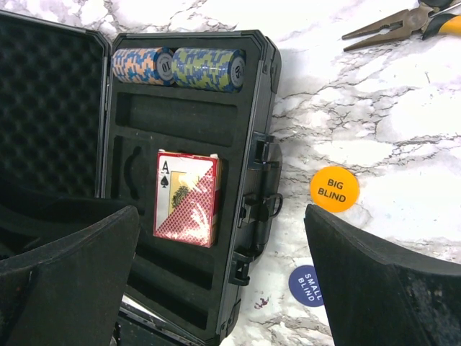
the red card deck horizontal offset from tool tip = left 38 mm
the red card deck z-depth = 286 mm
